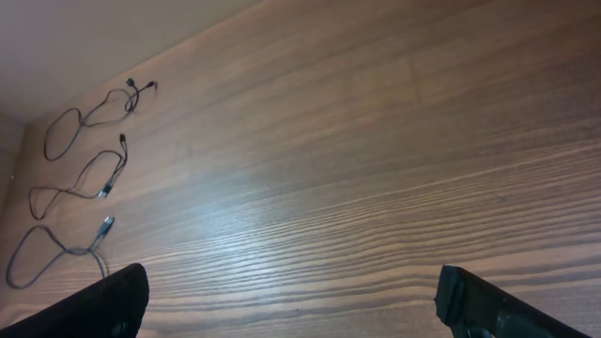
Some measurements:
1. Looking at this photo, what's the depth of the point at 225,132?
Its depth is about 23.6 inches.
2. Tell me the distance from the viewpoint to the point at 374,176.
Roughly 17.8 inches.
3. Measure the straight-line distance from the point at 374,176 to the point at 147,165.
Approximately 19.1 inches.
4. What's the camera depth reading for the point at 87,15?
About 26.1 inches from the camera.
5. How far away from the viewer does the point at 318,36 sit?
That's 22.9 inches.
